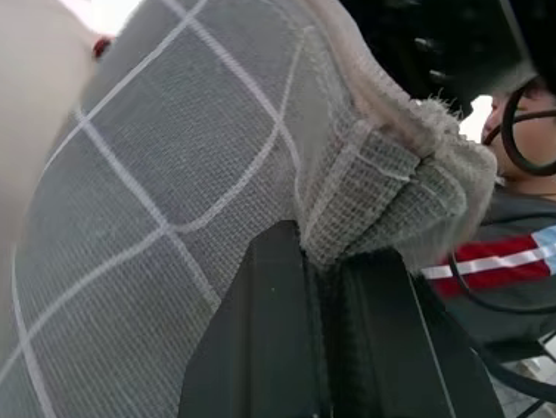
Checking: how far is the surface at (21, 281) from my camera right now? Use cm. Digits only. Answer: 13.5
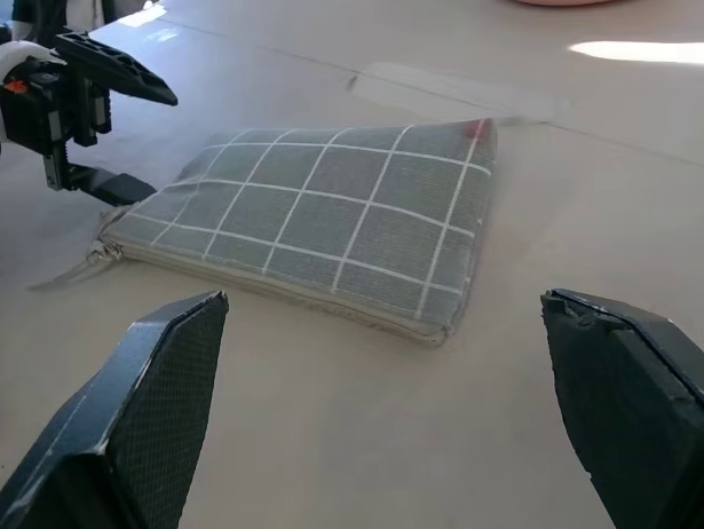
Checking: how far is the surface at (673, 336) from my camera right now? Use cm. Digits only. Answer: 7.0
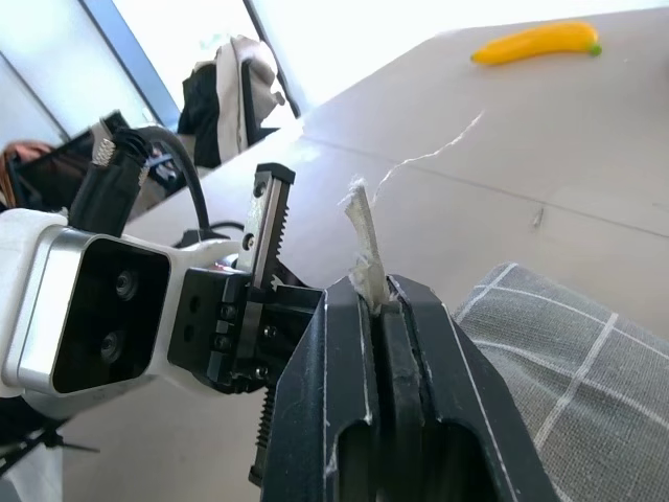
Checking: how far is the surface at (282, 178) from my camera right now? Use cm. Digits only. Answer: 16.2
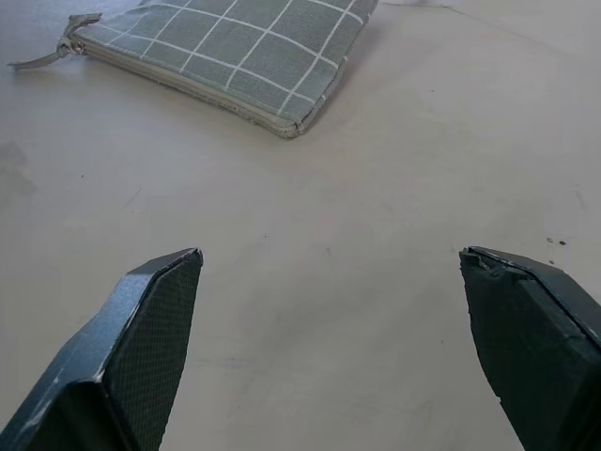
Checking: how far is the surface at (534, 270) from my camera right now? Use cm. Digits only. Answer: 7.5
